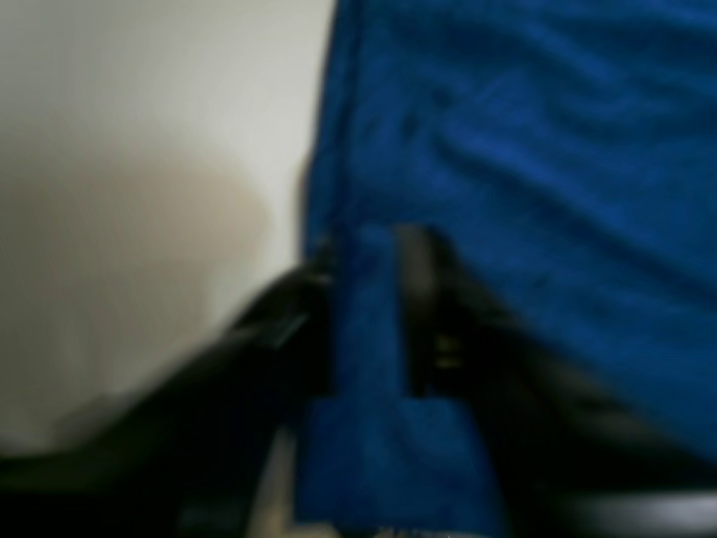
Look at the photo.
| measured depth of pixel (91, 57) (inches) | 7 |
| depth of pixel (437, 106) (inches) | 7 |
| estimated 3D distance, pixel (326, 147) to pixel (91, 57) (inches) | 4 |
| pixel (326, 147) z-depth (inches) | 7 |
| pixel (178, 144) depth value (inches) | 7 |
